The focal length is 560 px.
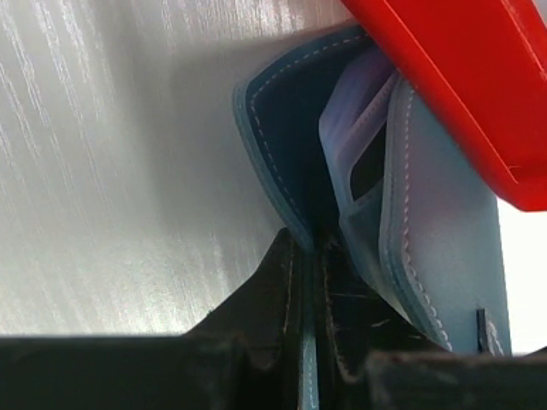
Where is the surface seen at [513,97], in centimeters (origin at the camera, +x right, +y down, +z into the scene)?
(4.6, -2.1, 10.2)

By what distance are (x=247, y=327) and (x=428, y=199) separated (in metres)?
0.041

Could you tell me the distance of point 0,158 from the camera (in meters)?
0.115

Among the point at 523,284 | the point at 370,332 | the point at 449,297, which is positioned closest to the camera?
the point at 370,332

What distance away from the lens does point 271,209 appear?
5.72 inches

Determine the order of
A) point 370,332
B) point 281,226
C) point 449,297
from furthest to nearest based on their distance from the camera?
1. point 281,226
2. point 449,297
3. point 370,332

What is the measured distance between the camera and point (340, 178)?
0.339 feet

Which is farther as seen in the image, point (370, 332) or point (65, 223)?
point (65, 223)

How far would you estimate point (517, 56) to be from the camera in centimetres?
9.4

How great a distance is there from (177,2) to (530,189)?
8.5 cm

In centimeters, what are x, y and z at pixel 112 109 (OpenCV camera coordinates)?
(-3.4, -2.0, 11.8)

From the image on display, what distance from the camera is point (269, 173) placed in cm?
12.0

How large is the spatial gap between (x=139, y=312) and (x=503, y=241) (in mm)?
122

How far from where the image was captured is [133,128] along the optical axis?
0.122m

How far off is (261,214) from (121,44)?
0.182ft

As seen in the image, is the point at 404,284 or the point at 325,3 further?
the point at 325,3

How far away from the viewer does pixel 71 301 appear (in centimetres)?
13.7

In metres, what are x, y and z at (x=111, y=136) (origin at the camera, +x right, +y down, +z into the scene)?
(-0.035, -0.015, 0.121)

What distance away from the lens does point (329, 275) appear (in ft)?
0.352

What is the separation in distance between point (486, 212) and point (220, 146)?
0.209 feet

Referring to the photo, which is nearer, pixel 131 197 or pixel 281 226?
pixel 131 197

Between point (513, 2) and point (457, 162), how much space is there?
37 millimetres

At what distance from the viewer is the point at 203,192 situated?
135mm
